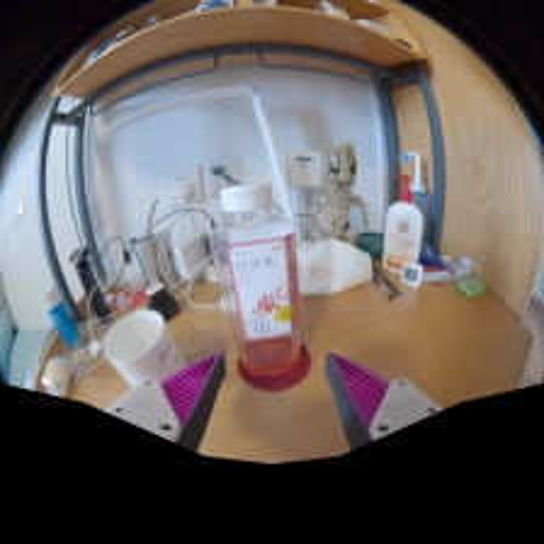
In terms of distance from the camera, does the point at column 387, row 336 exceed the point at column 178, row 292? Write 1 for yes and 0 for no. 0
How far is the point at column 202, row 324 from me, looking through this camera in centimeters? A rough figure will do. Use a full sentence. From where the picture was taken, the point at column 202, row 324 is about 31cm away.
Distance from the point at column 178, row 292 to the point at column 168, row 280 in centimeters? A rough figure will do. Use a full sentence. The actual distance between the point at column 168, row 280 and the point at column 178, row 292 is close to 4cm.
